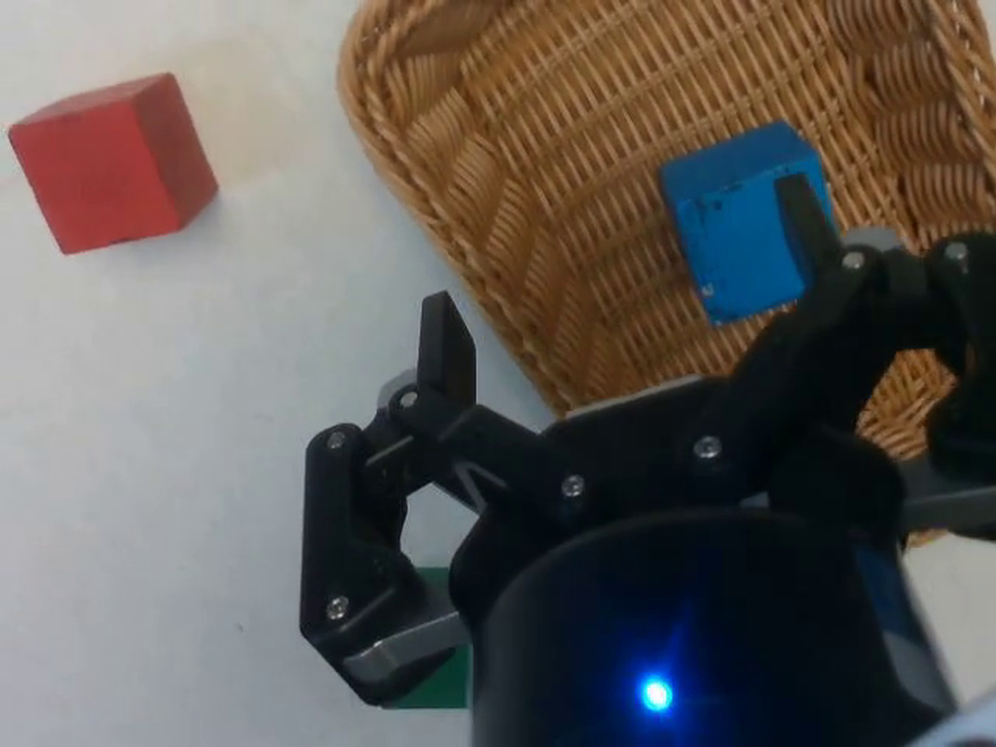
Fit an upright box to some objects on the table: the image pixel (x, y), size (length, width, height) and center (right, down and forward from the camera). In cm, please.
1. red cube: [125, 162]; [5.0, 5.0, 5.1]; [-14.2, -8.3, 36.5] cm

